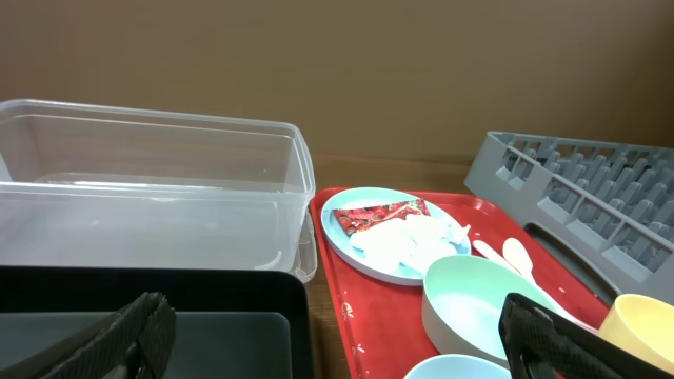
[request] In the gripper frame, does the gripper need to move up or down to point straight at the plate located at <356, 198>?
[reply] down
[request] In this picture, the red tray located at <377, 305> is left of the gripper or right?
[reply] right
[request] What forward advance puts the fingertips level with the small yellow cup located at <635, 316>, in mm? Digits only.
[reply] 124
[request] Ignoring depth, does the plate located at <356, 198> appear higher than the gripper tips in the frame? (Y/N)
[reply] Y
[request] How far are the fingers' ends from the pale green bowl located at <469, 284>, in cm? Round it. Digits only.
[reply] 29
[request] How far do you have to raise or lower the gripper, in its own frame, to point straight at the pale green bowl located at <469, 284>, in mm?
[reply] down 163
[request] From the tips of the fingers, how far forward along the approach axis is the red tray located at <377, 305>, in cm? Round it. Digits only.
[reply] 18
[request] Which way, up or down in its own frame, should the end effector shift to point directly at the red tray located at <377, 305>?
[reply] down
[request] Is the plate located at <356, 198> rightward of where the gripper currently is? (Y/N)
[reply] Y
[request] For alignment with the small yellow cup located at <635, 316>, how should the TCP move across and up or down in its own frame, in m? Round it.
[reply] right 0.23, down 0.13
